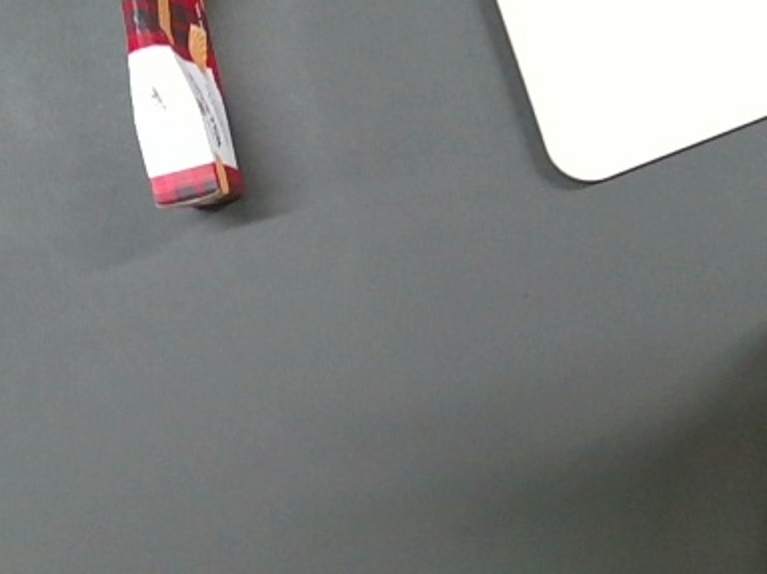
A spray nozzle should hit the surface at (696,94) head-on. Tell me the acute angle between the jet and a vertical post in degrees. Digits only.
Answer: 1
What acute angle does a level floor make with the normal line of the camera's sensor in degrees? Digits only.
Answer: 83
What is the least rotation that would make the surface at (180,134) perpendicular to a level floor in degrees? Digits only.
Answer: 83
